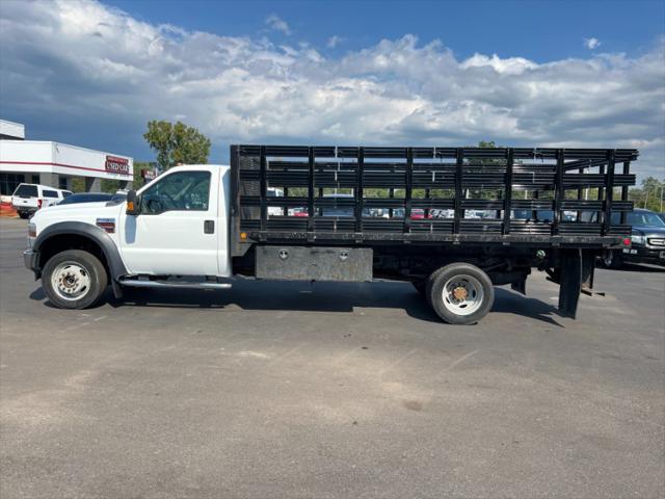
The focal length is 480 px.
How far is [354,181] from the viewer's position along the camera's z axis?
6.57 meters

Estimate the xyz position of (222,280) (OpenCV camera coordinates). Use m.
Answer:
(-2.15, 0.60, 9.48)

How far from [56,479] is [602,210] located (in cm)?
673

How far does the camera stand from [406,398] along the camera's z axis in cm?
431

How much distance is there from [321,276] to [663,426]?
4231mm

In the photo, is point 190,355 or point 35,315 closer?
point 190,355

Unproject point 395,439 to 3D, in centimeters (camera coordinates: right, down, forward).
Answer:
(47, 140, 357)

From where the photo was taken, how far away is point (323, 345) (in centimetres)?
581

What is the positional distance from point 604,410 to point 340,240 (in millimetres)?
3693

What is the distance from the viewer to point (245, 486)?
295 centimetres

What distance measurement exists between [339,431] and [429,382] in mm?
1400

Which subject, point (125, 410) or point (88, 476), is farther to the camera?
point (125, 410)

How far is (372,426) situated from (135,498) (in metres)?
1.74

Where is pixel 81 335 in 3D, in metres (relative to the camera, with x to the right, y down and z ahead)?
(-3.10, 1.06, 5.96)

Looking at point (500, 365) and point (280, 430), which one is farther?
point (500, 365)

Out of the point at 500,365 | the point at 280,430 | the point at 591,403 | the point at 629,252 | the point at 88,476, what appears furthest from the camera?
the point at 629,252

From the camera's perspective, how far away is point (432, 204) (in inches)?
259

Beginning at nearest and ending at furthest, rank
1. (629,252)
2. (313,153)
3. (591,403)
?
(591,403)
(313,153)
(629,252)

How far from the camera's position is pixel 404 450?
3414mm

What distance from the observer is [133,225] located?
6.95 m

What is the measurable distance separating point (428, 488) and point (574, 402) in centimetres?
208

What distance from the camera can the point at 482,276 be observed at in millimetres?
6816

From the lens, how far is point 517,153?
21.2 feet
